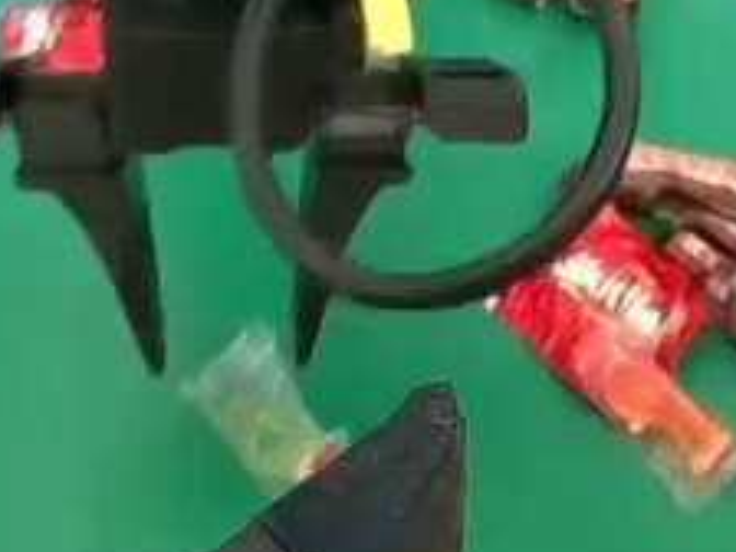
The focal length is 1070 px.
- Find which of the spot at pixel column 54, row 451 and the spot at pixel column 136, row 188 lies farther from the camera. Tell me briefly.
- The spot at pixel column 54, row 451 is the farther one.
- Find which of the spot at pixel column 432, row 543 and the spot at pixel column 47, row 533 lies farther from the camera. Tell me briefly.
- The spot at pixel column 47, row 533 is the farther one.
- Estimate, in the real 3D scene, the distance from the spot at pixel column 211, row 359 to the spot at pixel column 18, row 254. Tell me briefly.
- About 4.0 inches, straight-line.
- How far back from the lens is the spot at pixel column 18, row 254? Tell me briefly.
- The spot at pixel column 18, row 254 sits about 17.7 inches away.
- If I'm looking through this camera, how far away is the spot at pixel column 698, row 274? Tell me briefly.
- It's roughly 15.9 inches from the lens.
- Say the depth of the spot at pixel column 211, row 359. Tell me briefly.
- Its depth is about 16.1 inches.
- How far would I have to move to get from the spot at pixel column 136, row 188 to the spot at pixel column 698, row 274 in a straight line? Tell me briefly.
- ~8.4 inches
